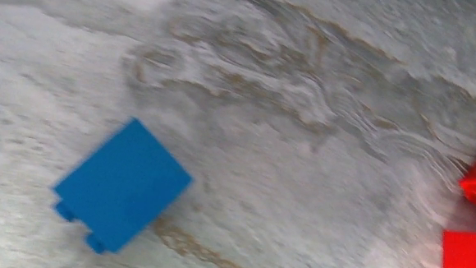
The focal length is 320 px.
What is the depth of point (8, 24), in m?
0.14
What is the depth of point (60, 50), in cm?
14.4
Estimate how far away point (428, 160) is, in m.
0.17
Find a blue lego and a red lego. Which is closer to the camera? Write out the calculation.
Blue lego: pixel (119, 190), depth ~ 11.2 cm
Red lego: pixel (458, 243), depth ~ 15.6 cm
Depths: 11.2 < 15.6
Closer: blue lego
